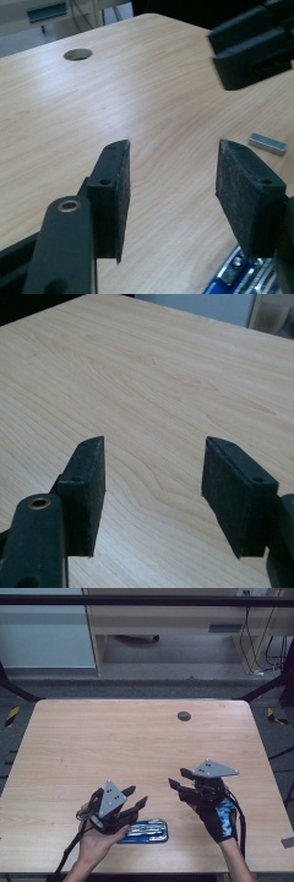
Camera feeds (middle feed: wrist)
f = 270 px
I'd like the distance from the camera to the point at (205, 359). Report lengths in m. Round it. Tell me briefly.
The point at (205, 359) has a depth from the camera of 0.38 m.
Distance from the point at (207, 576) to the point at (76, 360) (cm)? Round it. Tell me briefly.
The estimated distance from the point at (207, 576) to the point at (76, 360) is 33 cm.
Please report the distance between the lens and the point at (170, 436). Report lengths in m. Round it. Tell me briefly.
The point at (170, 436) lies at roughly 0.28 m from the camera.
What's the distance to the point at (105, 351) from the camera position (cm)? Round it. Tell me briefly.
From where the picture was taken, the point at (105, 351) is about 41 cm away.
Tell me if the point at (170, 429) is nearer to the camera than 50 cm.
yes
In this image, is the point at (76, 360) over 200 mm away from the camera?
yes
